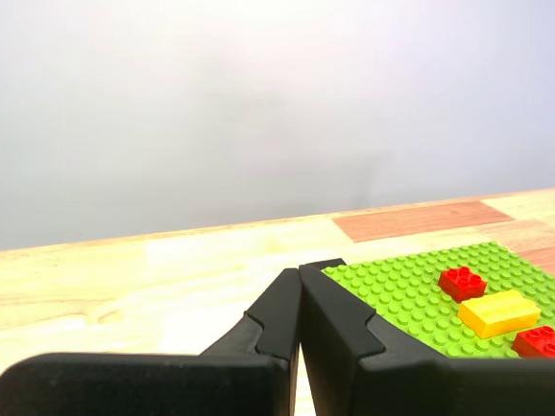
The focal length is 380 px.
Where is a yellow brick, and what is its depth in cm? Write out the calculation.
Pixel: (500, 312)
Endpoints: (463, 321), (535, 304)
Size in pixels = sqrt((535 - 463)^2 + (321 - 304)^2) = 74 px
Real size: about 6.9 cm
Distance from the camera = focal length * real size / size in pixels = 380 * 6.9 / 74 = 35.4 cm
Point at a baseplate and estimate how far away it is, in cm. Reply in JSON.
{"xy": [398, 286], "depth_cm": 40.7}
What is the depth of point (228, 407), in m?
0.036
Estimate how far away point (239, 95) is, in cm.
97.3
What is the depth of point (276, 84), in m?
0.990
